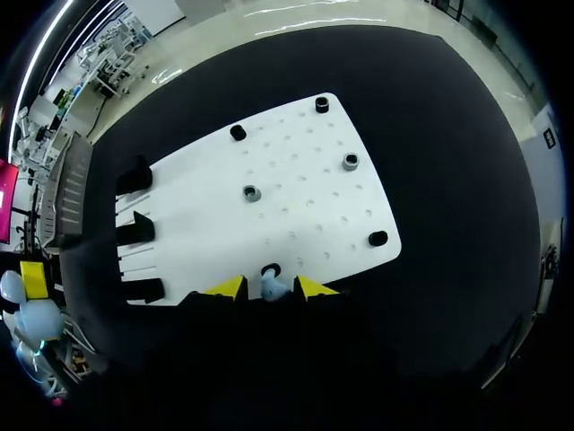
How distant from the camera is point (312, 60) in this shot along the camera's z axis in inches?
7.00

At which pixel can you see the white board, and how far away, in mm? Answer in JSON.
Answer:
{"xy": [296, 198], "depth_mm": 145}

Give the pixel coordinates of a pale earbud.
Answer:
(273, 285)

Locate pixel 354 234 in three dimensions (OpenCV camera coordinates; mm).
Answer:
(58, 18, 131)

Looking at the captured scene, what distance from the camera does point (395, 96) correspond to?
0.484 feet

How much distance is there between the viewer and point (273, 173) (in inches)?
6.04

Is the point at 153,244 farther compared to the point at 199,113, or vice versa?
the point at 199,113

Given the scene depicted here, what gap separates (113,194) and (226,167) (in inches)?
8.08

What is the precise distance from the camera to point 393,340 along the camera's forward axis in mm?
107

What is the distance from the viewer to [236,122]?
173 millimetres

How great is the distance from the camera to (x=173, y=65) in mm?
1566

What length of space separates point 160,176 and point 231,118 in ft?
0.330

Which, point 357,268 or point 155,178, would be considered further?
point 155,178

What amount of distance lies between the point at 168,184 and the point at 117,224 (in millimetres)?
107

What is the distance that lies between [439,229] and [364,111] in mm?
128

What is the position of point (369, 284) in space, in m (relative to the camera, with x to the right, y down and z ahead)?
(0.070, 0.056, 0.123)

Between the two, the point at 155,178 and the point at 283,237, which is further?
the point at 155,178

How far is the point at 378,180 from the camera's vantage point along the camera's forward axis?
5.31 inches

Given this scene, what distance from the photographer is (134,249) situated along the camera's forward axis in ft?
0.564
